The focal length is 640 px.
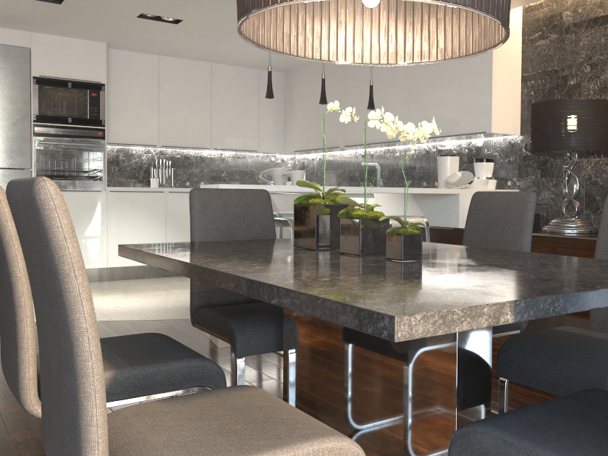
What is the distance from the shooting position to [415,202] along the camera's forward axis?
17.8ft

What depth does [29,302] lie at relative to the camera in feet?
5.32

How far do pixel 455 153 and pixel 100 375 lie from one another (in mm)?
5305

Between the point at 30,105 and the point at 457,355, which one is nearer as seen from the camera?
the point at 457,355

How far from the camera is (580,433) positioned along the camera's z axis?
116cm

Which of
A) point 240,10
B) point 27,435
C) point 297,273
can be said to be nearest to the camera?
point 297,273

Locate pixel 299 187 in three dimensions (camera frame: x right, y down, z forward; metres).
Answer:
(-0.03, -0.27, 4.24)

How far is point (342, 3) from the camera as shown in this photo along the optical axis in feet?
5.20

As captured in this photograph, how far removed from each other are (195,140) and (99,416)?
6.90 metres

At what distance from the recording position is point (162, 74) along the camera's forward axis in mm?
7491

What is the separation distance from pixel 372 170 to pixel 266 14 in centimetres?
549

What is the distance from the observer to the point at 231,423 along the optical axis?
4.25 ft

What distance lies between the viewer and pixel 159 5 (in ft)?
17.9

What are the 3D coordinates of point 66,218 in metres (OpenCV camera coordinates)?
(-0.34, -0.01, 0.99)

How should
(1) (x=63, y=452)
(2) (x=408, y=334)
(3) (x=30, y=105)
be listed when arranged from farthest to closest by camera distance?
(3) (x=30, y=105) → (1) (x=63, y=452) → (2) (x=408, y=334)

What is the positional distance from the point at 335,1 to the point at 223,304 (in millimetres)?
1563

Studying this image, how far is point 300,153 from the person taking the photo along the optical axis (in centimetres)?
830

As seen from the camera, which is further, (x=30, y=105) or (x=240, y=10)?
(x=30, y=105)

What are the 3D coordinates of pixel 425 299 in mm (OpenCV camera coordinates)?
(212, 125, 1102)

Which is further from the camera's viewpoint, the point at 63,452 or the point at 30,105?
the point at 30,105

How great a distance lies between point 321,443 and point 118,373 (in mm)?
723

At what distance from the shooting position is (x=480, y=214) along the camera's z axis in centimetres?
272

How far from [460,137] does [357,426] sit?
4090 millimetres
